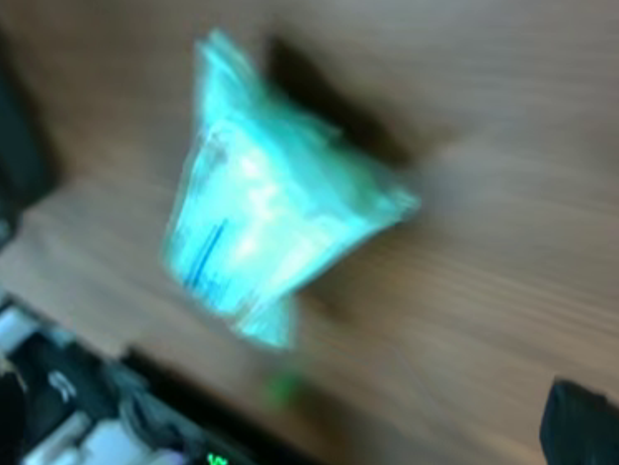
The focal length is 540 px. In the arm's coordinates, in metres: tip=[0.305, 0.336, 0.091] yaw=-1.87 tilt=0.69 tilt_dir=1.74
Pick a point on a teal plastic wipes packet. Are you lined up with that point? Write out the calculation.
Teal plastic wipes packet: pixel (286, 196)
Spot straight below the gripper: (493, 136)
Error right in the image ≈ -0.049 m
Error up in the image ≈ -0.022 m
Image right, in the arm's axes = (cos(yaw), sin(yaw)) = (cos(-1.87), sin(-1.87)) = (-0.295, -0.956)
Image up, in the arm's axes = (-sin(yaw), cos(yaw)) = (0.956, -0.295)
Move = error right × image right + error up × image up = -0.049 × (-0.295, -0.956) + (-0.022) × (0.956, -0.295) = (-0.007, 0.053) m
New position = tip + move = (0.305, 0.336) + (-0.007, 0.053) = (0.298, 0.389) m
Length of the move = √((-0.007)² + 0.053²) = 0.053 m
Lined up (within 0.02 m)? 0.053 ≥ 0.02, so no
